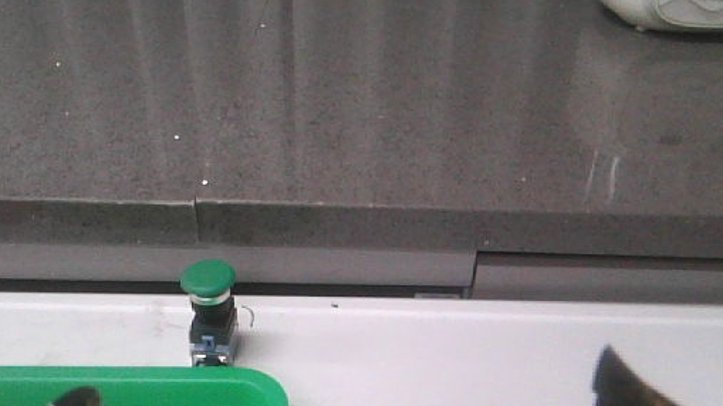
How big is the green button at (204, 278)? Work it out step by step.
True size ≈ 3.7 cm
Opposite edges: (181, 278), (235, 278)
Apparent size = 235 - 181 = 54 px
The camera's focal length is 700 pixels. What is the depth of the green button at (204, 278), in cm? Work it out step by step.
Depth = focal length · true size / apparent size = 700 · 3.7 / 54 = 48.0 cm
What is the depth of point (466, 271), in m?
0.586
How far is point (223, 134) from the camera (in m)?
0.635
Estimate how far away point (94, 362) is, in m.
0.523
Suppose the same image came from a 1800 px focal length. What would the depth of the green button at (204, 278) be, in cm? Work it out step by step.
Depth = focal length · true size / apparent size = 1800 · 3.7 / 54 = 123.3 cm
